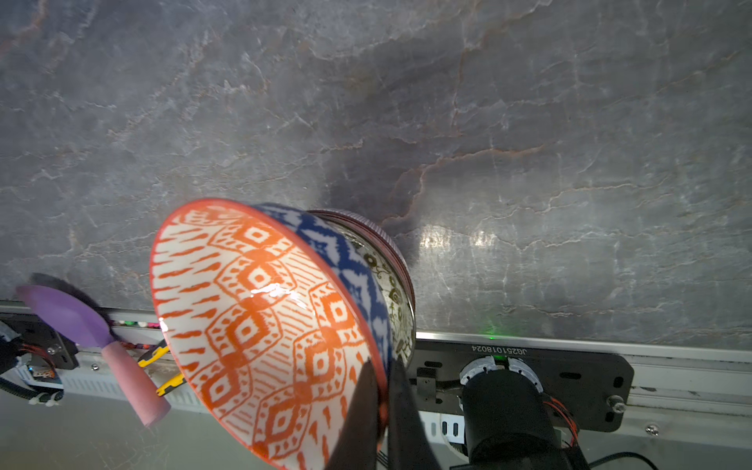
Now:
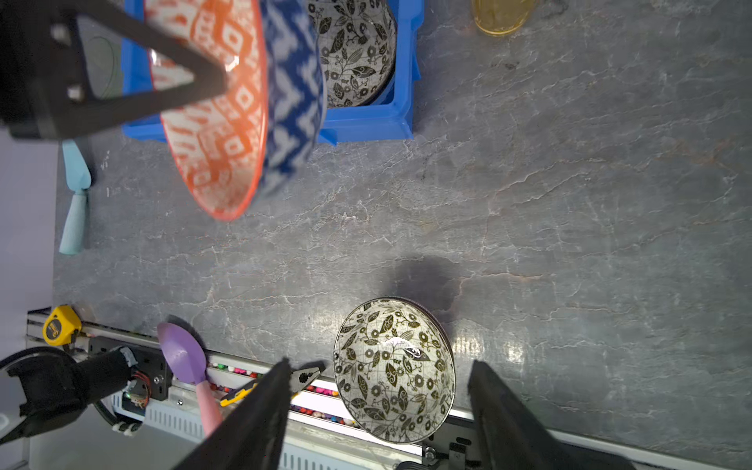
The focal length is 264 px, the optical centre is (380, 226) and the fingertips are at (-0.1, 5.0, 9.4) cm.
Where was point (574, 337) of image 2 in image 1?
[579, 228]
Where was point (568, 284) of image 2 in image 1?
[580, 155]
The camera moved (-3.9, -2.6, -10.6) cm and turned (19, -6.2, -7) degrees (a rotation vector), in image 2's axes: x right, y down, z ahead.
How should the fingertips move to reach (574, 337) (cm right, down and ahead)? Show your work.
Match in image 1: (579, 228)
Lens distortion: small
Corrected for the turn = (579, 228) rotated by (-19, 6.2, 7) degrees = (640, 356)
Shift in x = 640 - 574 = 66 px
Pixels from centre = 640 - 380 = 260 px
Depth = (focal length · move right - pixels from centre · move ahead) / shift = (264 · (-3.9) - 260 · (-10.6)) / 66 = (-1029.6 - (-2756)) / 66 = 1726.4 / 66 = 26.2 cm
Right of the camera ≈ 19.3 cm
Down from the camera ≈ 10.3 cm
Offset = (right, down, depth) - fingertips = (19.3, 10.3, 26.2) - (-0.1, 5.0, 9.4) = (19.4, 5.3, 16.8) cm
Between the fingers? no
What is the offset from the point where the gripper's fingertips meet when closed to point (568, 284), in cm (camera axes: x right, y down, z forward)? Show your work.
Match in image 1: (580, 155)
Lens distortion: small
Corrected for the turn = (580, 155) rotated by (-19, 6.2, 7) degrees = (627, 270)
Shift in x = 627 - 568 = 59 px
Pixels from centre = 627 - 380 = 247 px
Depth = (focal length · move right - pixels from centre · move ahead) / shift = (264 · (-3.9) - 247 · (-10.6)) / 59 = (-1029.6 - (-2618.2)) / 59 = 1588.6 / 59 = 26.9 cm
Right of the camera ≈ 19.1 cm
Down from the camera ≈ 5.6 cm
Offset = (right, down, depth) - fingertips = (19.1, 5.6, 26.9) - (-0.1, 5.0, 9.4) = (19.2, 0.6, 17.5) cm
Between the fingers? no
